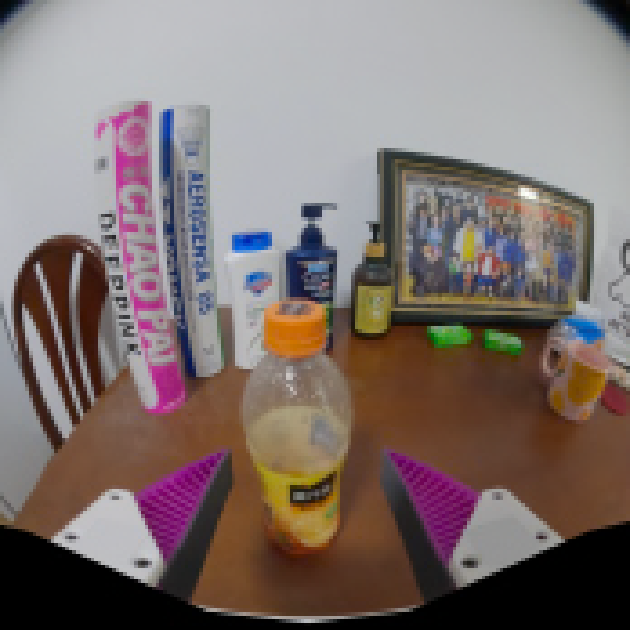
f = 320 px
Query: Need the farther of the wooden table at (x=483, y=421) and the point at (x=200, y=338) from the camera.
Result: The point at (x=200, y=338), by depth.
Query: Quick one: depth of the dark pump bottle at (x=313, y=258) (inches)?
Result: Approximately 18.2in.
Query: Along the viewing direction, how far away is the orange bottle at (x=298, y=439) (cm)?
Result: About 15.4cm.
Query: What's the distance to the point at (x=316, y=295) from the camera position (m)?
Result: The point at (x=316, y=295) sits about 0.483m away.
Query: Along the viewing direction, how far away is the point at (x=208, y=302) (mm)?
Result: Looks like 423mm.
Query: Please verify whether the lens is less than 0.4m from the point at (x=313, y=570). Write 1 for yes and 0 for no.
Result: 1
